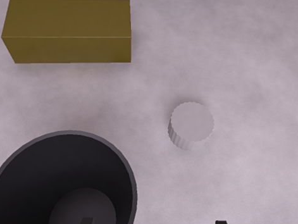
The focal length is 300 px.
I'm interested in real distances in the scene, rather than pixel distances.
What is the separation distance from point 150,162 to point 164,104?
6.8cm

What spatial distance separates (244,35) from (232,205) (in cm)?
22.1

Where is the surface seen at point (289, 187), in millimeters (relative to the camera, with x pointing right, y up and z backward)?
(141, -75, -304)

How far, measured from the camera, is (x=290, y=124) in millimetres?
336

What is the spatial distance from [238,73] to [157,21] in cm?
12.5

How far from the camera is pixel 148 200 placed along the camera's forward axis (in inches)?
11.42

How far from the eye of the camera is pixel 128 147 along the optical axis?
0.313 m

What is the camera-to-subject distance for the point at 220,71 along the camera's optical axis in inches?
14.32

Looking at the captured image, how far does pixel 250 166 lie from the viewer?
0.311m

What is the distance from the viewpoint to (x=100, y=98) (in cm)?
33.7

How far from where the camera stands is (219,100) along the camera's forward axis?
1.133ft

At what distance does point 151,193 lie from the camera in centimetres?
29.3

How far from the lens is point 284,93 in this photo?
355 mm

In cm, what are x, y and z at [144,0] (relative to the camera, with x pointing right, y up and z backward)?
(-0.6, 15.3, -41.1)

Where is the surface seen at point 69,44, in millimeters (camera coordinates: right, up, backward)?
(-85, 73, -325)

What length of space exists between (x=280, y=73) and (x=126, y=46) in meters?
0.192
